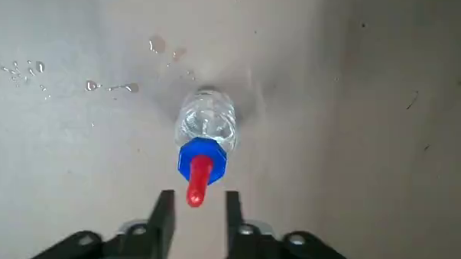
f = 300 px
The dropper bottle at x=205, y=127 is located 8 centimetres from the end effector's fingertips.
